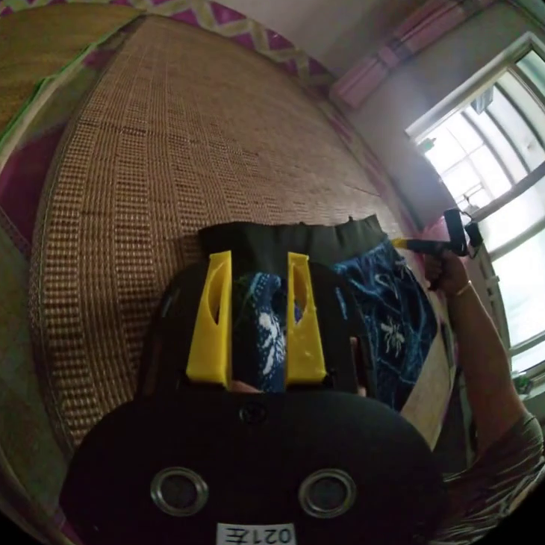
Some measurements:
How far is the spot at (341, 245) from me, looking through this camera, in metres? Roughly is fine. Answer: 0.41
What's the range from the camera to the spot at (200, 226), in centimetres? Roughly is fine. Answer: 24
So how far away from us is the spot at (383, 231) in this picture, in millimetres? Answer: 624
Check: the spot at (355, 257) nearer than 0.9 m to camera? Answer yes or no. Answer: yes
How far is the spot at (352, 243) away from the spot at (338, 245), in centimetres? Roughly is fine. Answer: 6
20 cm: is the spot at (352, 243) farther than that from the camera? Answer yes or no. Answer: yes
